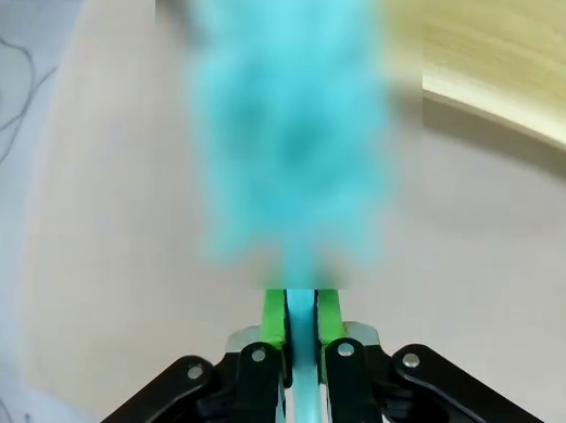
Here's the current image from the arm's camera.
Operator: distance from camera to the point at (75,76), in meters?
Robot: Roughly 0.374 meters.
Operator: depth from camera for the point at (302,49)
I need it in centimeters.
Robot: Roughly 10.1 centimeters.
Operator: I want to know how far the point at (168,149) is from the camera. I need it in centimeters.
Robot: Roughly 37.5 centimeters.
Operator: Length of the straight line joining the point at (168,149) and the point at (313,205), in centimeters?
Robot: Roughly 29.4 centimeters.
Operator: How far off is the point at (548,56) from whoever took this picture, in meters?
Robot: Roughly 0.206 meters.
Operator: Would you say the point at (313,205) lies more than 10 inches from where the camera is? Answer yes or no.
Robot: No.
